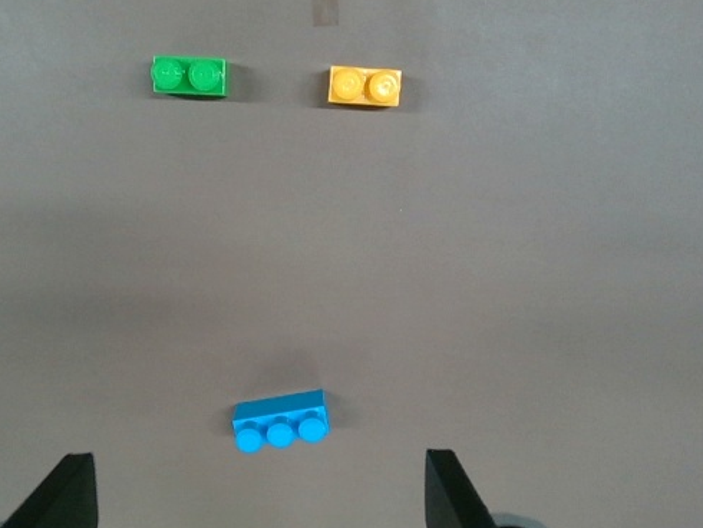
Query: Horizontally in the frame, is the green brick at (197, 76) to the right or left of the hand?
Result: Left
Query: gripper goes 30 in forward, fingertips short of the block at (276, 421)?
Result: No
Query: Which 3D move takes the green brick at (197, 76) to the block at (276, 421), stated as camera left/right, up/down and forward/back distances?
Result: 2.5 in right, 12.5 in down, 3.5 in forward
